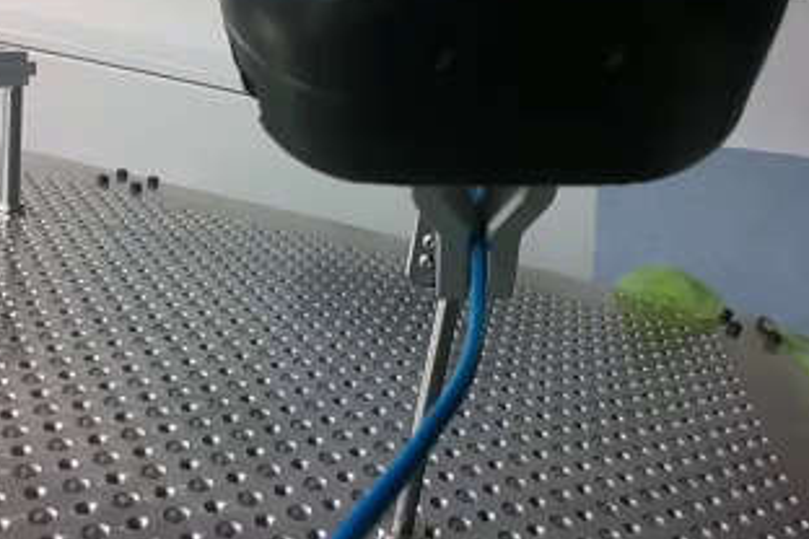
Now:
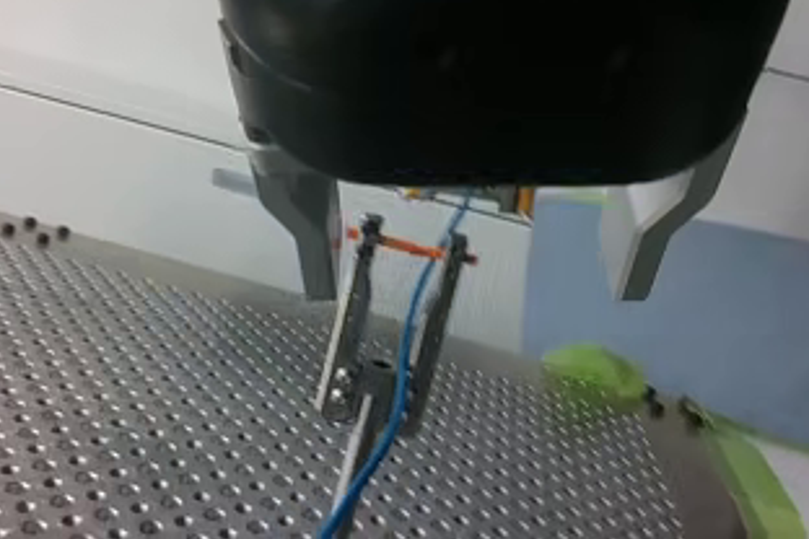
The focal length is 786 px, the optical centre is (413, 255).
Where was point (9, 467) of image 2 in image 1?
[130, 369]
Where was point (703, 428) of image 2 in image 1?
[783, 345]
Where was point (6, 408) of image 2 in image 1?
[122, 323]
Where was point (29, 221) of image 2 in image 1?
[121, 173]
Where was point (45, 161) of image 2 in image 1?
[124, 128]
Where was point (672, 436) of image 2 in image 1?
[751, 352]
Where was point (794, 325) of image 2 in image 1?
out of view
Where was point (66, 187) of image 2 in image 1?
[145, 152]
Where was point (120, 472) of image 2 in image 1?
[229, 375]
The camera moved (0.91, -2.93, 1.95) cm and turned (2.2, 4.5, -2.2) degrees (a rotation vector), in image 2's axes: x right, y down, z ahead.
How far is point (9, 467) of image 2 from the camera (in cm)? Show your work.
Same point in image 1: (130, 369)
Lens distortion: small
With the camera's turn undone = (130, 369) rotated by (-2.2, -4.5, 2.2) degrees = (51, 392)
Shift in y = 392 - 467 = -75 px
Pixels from centre = 392 - 255 = 137 px
Depth = (focal length * move down - pixels from centre * move ahead) / shift = (786 * (-2.93) - 137 * 1.95) / (-75) = (-2302.98 - 267.15) / (-75) = -2570.13 / (-75) = 34.3 cm
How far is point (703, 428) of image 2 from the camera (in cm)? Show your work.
Same point in image 1: (783, 345)
Lens distortion: small
With the camera's turn undone = (783, 345) rotated by (-2.2, -4.5, 2.2) degrees = (708, 385)
Shift in y = 385 - 428 = -43 px
Pixels from centre = 385 - 255 = 130 px
Depth = (focal length * move down - pixels from centre * move ahead) / shift = (786 * (-2.93) - 130 * 1.95) / (-43) = (-2302.98 - 253.5) / (-43) = -2556.48 / (-43) = 59.5 cm
